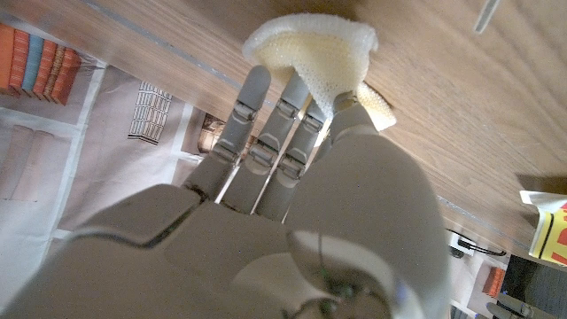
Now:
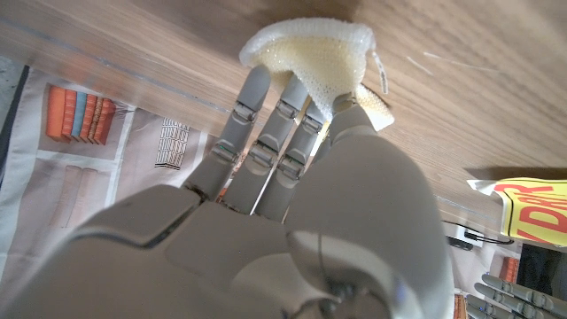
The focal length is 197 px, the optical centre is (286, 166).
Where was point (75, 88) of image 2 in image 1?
[28, 29]
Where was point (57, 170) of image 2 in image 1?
[2, 129]
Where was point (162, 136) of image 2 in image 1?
[138, 104]
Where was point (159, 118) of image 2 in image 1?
[134, 80]
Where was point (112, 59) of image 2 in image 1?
out of view
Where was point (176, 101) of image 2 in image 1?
[146, 51]
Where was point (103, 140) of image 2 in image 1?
[63, 99]
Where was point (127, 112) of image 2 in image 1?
[95, 68]
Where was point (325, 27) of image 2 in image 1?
moved
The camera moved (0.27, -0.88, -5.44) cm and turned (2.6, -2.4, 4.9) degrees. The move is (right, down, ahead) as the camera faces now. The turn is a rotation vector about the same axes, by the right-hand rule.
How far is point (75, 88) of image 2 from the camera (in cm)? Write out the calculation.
Match in image 1: (28, 29)
Lens distortion: small, but non-square pixels can throw off triangulation
Depth ~ 43.9 cm
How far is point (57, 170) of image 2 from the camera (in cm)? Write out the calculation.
Match in image 1: (2, 129)
Lens distortion: small
Without the rotation = (2, 129) rotated by (-2.6, 2.4, -4.9) degrees = (26, 162)
Parallax in x = 26 - 57 = -31 px
Pixels from centre = 26 - 286 = -260 px
Depth = (focal length * move right - pixels from centre * move ahead) / parallax = (197 * 0.27 - (-260) * (-5.44)) / (-31) = (53.19 - 1414.4) / (-31) = -1361.21 / (-31) = 43.9 cm
